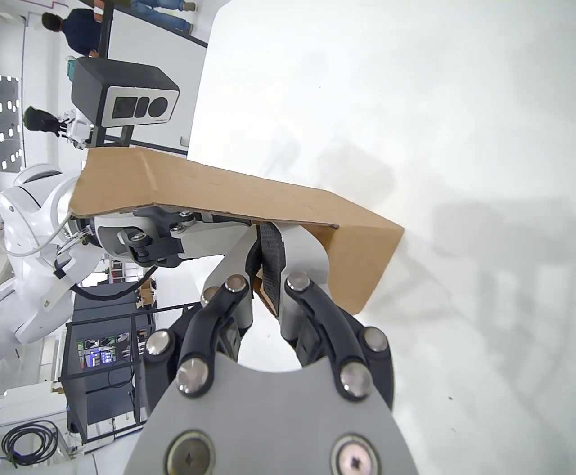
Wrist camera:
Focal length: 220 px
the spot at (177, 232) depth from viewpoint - 148 mm
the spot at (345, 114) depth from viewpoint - 202 mm
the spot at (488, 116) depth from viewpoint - 118 mm
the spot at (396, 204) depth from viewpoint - 164 mm
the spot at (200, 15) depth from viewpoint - 2332 mm
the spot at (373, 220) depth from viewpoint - 155 mm
